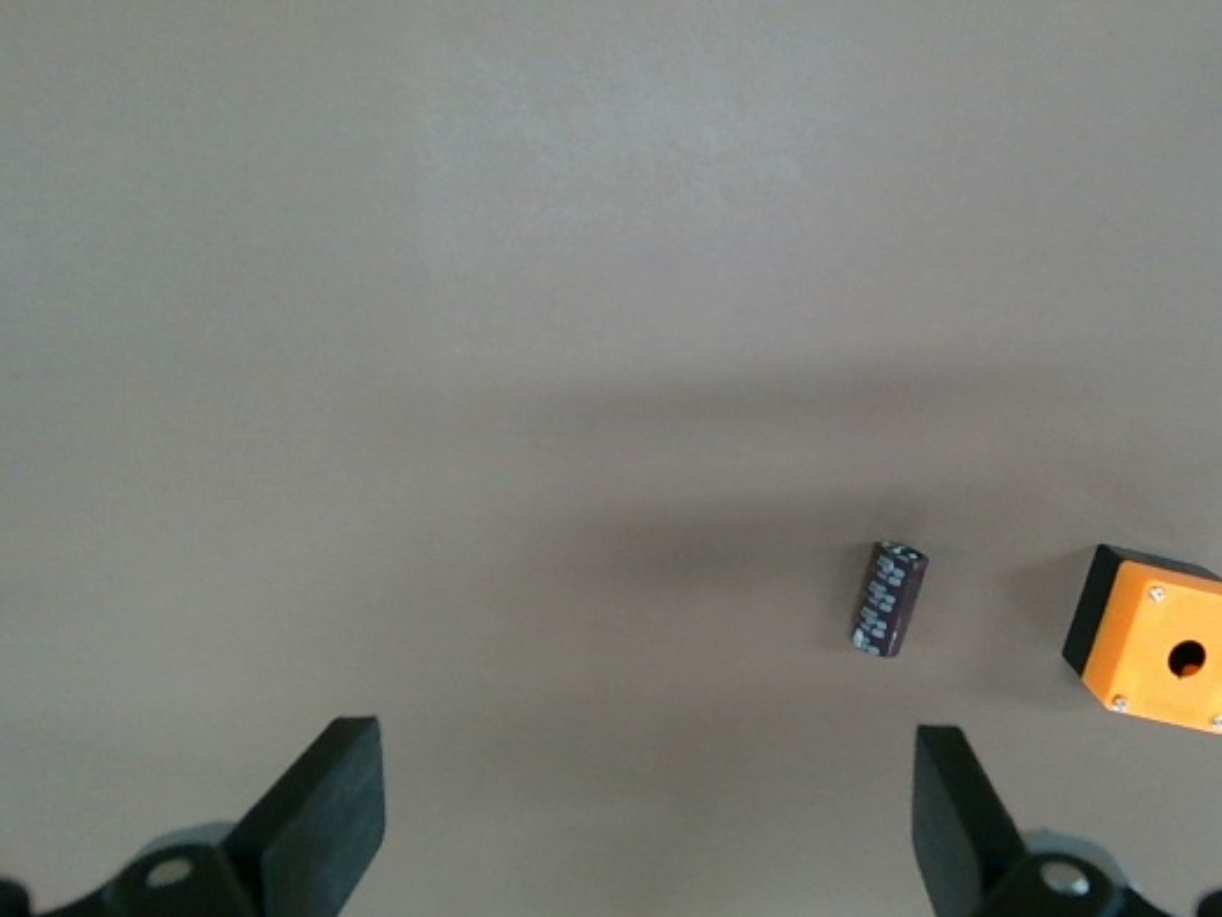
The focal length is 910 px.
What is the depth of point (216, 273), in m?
0.51
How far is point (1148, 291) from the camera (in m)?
0.52
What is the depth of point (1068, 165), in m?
0.50
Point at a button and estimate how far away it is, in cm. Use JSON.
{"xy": [892, 596], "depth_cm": 52.3}
